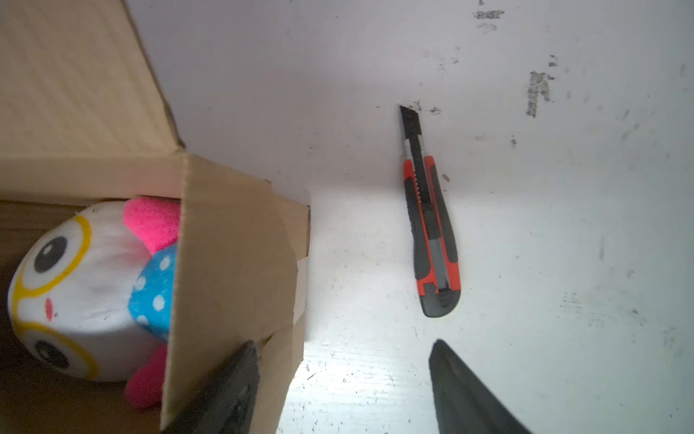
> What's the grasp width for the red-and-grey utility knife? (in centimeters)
Width-wise, the red-and-grey utility knife comes in at 3.5 cm.
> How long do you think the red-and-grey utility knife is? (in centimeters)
Measured end to end, the red-and-grey utility knife is approximately 17.7 cm.
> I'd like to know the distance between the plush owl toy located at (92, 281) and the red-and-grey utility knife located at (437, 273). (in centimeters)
The estimated distance from the red-and-grey utility knife located at (437, 273) to the plush owl toy located at (92, 281) is 25.2 cm.
